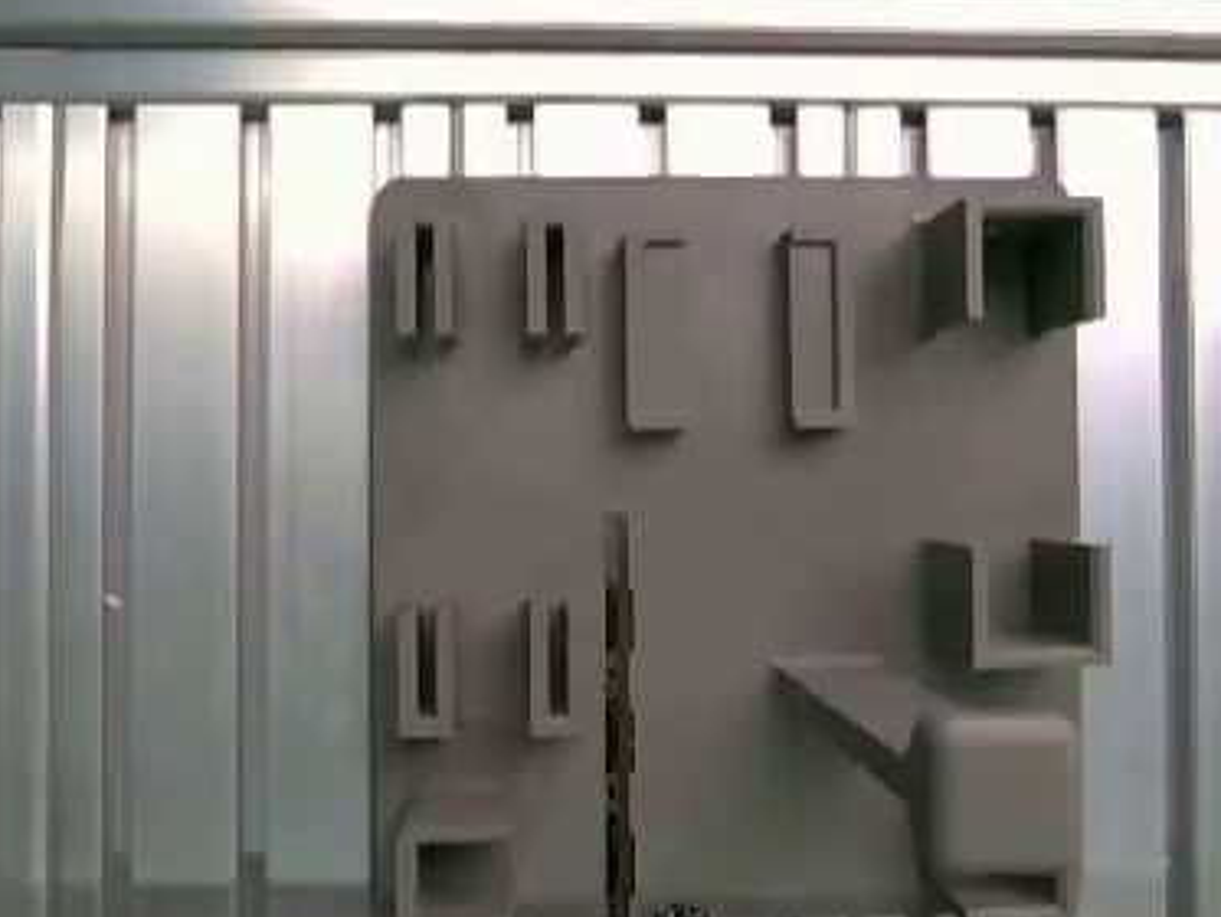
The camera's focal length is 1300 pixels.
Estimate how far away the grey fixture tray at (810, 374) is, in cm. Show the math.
Physical span ≈ 21.5 cm
Edge pixels: (741, 181), (741, 915)
Span in pixels = 915 - 181 = 734 px
Distance from the camera = focal length * physical span / span in pixels = 1300 * 21.5 / 734 = 38.1 cm
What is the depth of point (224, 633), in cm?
38.1
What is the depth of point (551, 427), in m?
0.379
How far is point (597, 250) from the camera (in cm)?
38.0
